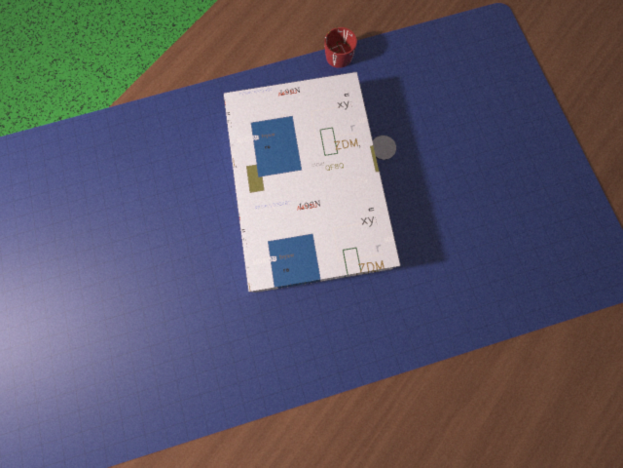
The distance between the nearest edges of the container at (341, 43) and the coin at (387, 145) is 0.09 m.
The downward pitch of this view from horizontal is 78 degrees.
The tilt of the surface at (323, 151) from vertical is 90 degrees.
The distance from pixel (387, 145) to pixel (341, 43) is 0.13 m.
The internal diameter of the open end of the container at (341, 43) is 0.03 m.
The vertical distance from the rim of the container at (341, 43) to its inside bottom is 0.02 m.
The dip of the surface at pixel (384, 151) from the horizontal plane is 0 degrees.
